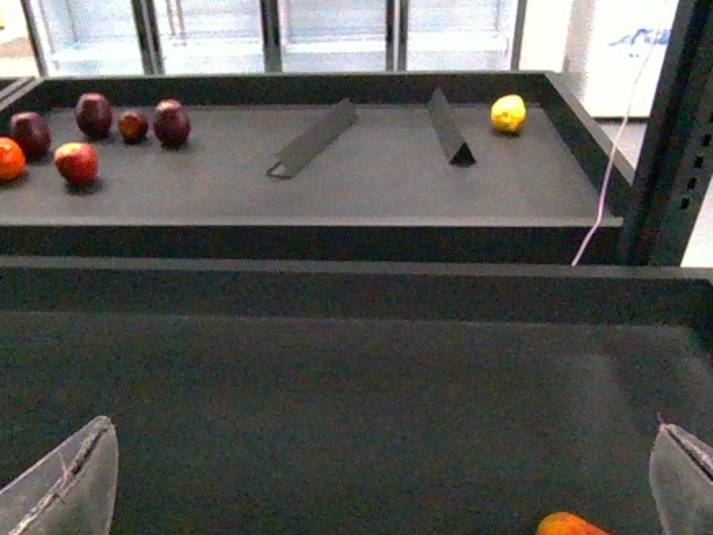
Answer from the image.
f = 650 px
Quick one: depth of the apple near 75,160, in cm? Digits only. 114.5
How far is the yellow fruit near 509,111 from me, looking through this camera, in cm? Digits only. 130.6
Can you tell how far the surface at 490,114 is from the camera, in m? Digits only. 1.425
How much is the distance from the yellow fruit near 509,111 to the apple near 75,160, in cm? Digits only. 82.5
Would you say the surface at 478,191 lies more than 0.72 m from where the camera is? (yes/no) Yes
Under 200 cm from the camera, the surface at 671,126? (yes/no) Yes
